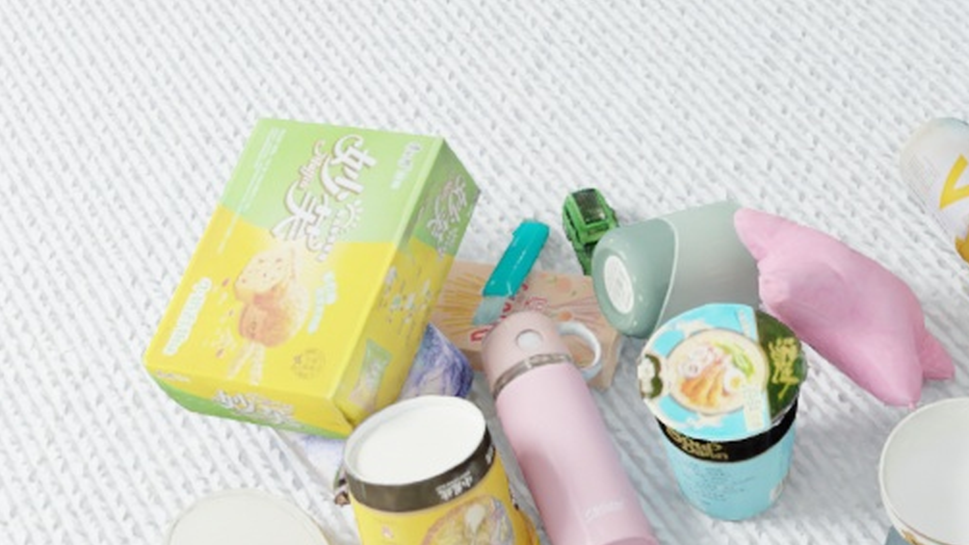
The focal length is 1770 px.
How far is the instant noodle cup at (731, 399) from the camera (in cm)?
117.6
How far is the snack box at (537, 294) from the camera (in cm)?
130.4
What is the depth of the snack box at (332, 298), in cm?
120.1
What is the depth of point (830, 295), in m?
1.169
